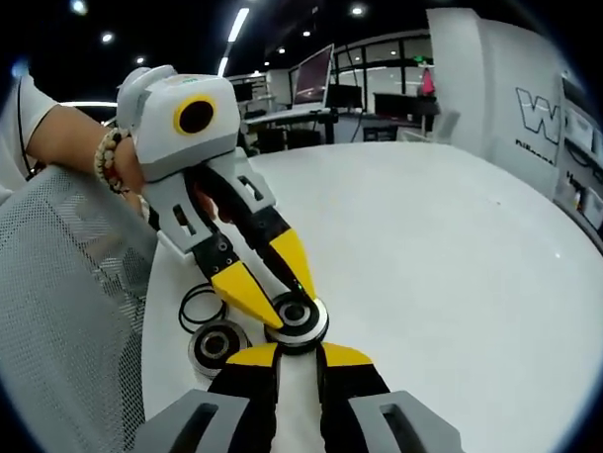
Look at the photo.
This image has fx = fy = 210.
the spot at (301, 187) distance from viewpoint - 325 millimetres
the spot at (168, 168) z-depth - 113 millimetres
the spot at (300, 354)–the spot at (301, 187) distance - 253 millimetres
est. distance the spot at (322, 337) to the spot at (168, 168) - 149 millimetres
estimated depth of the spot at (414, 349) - 110 millimetres
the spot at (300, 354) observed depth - 117 millimetres
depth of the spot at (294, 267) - 129 millimetres
